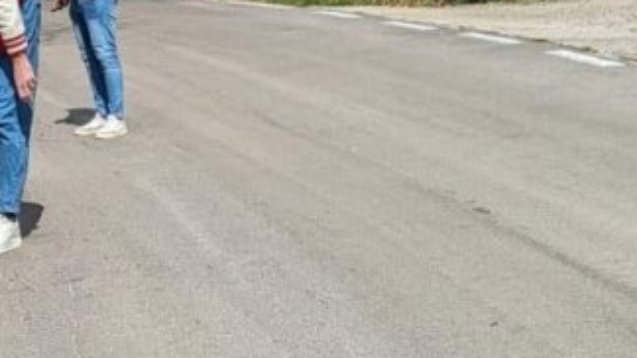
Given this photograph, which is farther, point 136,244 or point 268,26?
point 268,26

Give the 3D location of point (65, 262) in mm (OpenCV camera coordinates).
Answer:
(-1188, 393, 6667)

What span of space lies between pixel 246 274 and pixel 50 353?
4.04 feet

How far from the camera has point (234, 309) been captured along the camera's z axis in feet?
19.2

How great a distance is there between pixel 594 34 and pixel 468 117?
495cm

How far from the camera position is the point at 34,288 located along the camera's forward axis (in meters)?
6.27

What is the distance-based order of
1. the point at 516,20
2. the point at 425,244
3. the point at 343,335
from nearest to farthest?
the point at 343,335
the point at 425,244
the point at 516,20

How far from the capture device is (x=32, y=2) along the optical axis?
6.94 metres

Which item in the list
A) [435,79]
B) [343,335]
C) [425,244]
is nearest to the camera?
[343,335]

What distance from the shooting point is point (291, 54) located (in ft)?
45.1

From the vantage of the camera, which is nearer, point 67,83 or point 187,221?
point 187,221

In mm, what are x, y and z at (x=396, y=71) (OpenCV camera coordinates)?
(663, -918, 12234)

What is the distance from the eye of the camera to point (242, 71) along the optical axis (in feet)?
41.7

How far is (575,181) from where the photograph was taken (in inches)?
310

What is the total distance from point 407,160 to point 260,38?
6.88 meters

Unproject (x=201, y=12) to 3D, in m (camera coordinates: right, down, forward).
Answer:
(-1.57, -2.24, 19.10)

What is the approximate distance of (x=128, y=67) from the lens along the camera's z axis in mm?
13384

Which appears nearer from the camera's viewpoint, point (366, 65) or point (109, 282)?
point (109, 282)

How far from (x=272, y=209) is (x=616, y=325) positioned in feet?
8.18

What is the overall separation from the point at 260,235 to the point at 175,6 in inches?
549

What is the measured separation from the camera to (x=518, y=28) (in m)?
15.2

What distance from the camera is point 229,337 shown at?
5.49 metres

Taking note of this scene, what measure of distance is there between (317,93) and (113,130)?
203 centimetres
